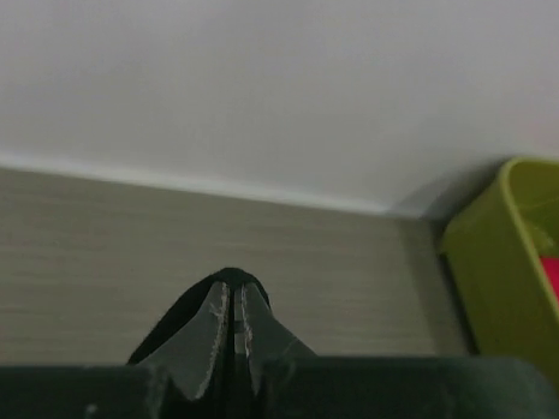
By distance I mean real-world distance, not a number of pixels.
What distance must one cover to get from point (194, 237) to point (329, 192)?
0.22 m

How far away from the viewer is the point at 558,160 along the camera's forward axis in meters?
0.70

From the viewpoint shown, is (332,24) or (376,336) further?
(376,336)

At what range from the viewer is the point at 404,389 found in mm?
33

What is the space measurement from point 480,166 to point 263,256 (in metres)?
0.34

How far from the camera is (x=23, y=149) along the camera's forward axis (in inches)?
21.86

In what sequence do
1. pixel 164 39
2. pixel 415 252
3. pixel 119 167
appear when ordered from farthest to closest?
pixel 415 252
pixel 119 167
pixel 164 39

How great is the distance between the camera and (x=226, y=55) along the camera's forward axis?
1.560 ft

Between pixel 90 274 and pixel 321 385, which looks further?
pixel 90 274

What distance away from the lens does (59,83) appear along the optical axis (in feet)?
1.57

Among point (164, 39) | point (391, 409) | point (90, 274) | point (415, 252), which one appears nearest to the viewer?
point (391, 409)

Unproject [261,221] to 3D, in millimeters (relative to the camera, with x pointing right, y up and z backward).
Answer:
(-26, -17, -661)

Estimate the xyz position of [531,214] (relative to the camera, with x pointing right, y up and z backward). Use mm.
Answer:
(418, -9, -810)

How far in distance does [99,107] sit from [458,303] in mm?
570

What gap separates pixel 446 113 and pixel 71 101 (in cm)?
43.5

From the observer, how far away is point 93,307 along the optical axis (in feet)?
1.69

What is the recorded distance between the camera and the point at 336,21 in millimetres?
456

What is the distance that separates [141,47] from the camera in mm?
453

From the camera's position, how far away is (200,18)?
435 mm

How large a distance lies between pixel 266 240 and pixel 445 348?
0.962ft

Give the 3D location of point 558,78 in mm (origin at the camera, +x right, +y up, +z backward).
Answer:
(314, 147, -559)

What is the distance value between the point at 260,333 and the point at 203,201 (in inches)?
21.95

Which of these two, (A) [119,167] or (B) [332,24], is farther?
(A) [119,167]
